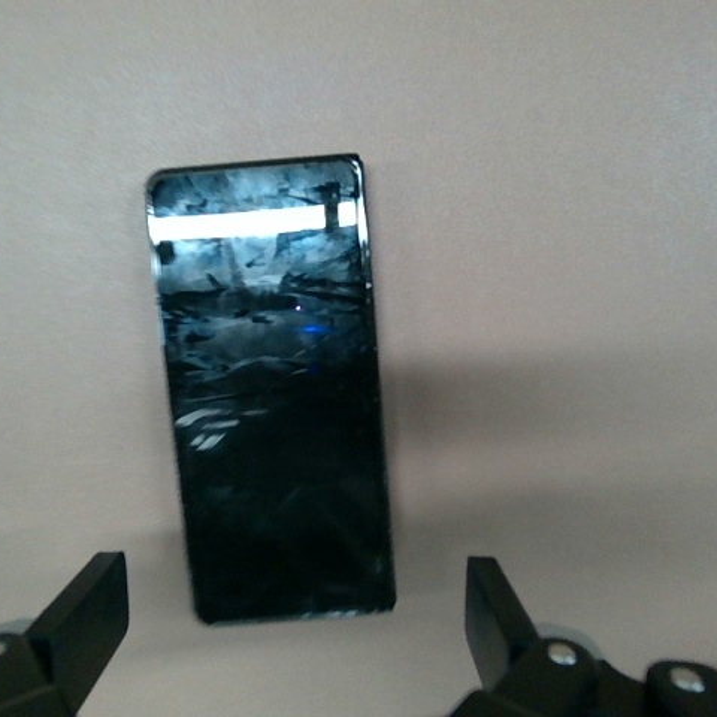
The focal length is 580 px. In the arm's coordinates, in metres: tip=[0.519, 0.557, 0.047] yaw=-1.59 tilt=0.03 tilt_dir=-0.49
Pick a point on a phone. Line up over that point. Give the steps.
Phone: at (262, 242)
Spot straight below the gripper: (305, 528)
Error right in the image ≈ -0.013 m
Error up in the image ≈ 0.096 m
Image right, in the arm's axes = (cos(yaw), sin(yaw)) = (cos(-1.59), sin(-1.59)) = (-0.019, -1.000)
Image up, in the arm's axes = (-sin(yaw), cos(yaw)) = (1.000, -0.019)
Move = error right × image right + error up × image up = -0.013 × (-0.019, -1.000) + 0.096 × (1.000, -0.019) = (0.096, 0.011) m
Goal = tip + move = (0.519, 0.557) + (0.096, 0.011) = (0.615, 0.568) m
Distance to move = √(0.096² + 0.011²) = 0.097 m
Lined up before the move (within 0.02 m)? 0.097 ≥ 0.02, so no
